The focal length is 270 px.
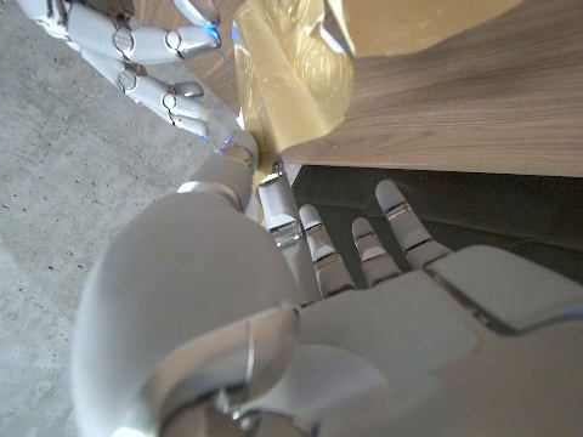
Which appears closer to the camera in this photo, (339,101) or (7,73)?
(339,101)

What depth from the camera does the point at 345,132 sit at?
1.805 ft

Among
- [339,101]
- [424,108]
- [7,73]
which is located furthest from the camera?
[7,73]

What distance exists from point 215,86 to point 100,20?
610 millimetres

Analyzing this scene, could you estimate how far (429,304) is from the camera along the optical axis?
6.2 cm

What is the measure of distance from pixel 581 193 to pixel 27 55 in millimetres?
1018

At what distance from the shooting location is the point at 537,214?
0.335m

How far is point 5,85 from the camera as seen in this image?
0.616 meters

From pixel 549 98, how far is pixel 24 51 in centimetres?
93.4

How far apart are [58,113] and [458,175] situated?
2.848 ft

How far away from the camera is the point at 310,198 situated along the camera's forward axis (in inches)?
31.77

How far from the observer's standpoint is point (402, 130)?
1.451ft

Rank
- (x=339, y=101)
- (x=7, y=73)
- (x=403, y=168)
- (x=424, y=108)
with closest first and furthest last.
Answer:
(x=339, y=101)
(x=424, y=108)
(x=403, y=168)
(x=7, y=73)

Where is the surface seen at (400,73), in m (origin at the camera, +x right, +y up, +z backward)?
(0.144, 0.175, -0.353)

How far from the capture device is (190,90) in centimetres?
21.7

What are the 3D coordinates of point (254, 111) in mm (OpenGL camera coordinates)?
(-17, 45, -125)

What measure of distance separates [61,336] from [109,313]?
95.1 centimetres

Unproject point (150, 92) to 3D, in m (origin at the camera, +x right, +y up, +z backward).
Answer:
(-0.107, 0.087, -0.213)

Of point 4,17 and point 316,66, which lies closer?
point 316,66

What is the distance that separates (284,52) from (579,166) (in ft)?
1.286

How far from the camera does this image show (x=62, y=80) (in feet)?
2.156

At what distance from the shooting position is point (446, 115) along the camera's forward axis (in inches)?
14.30

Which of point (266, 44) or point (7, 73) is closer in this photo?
point (266, 44)
